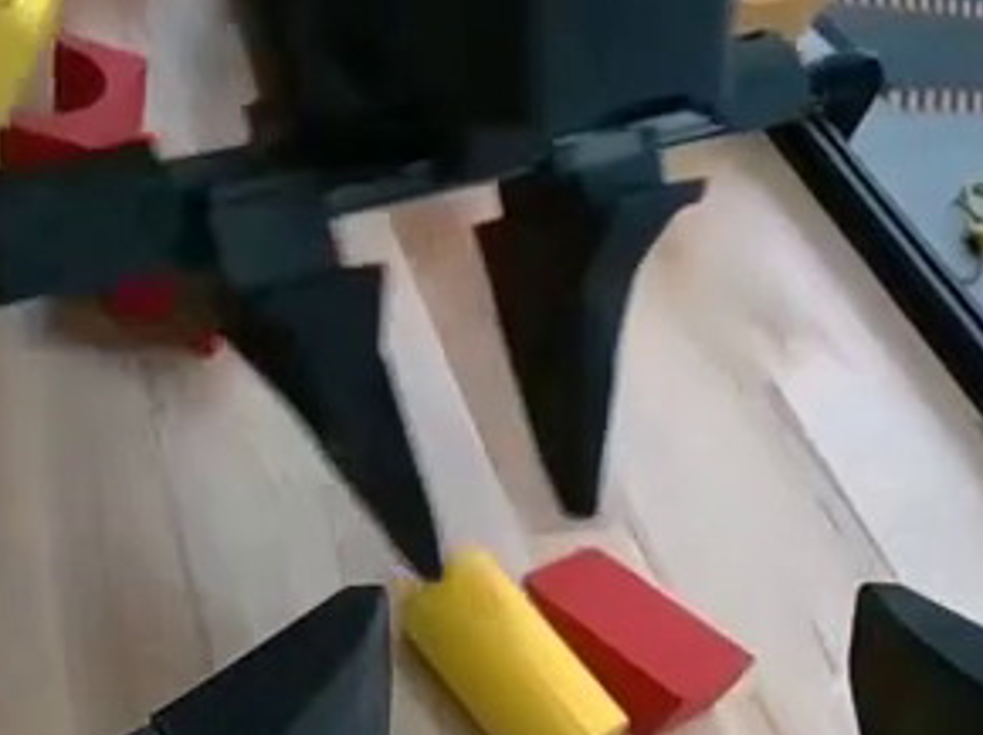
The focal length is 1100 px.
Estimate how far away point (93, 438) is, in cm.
30.8
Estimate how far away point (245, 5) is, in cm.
21.2
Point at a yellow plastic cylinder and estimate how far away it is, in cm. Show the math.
Location: (486, 641)
Opposite edges: (466, 707), (554, 633)
Size in pixels = √((554 − 466)² + (707 − 633)²) = 115 px
Actual size ≈ 2.9 cm
Distance = focal length × actual size ÷ size in pixels = 1100 × 2.9 ÷ 115 = 27.7 cm
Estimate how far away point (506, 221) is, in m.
0.260
